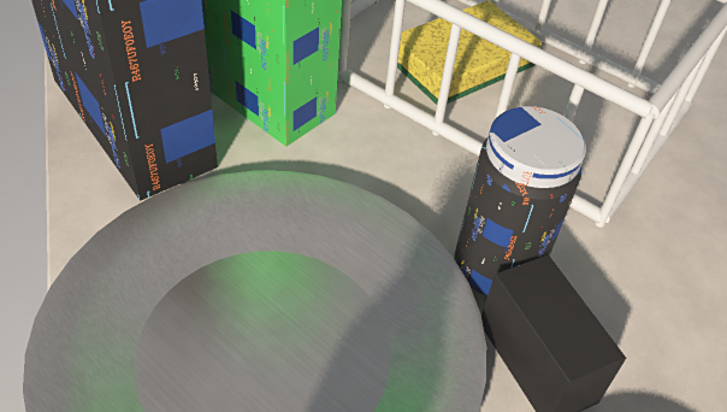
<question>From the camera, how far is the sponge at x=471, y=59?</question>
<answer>The sponge at x=471, y=59 sits about 65.1 cm away.</answer>
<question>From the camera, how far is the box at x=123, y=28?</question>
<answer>The box at x=123, y=28 sits about 45.4 cm away.</answer>
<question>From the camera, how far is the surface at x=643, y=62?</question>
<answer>The surface at x=643, y=62 sits about 66.4 cm away.</answer>
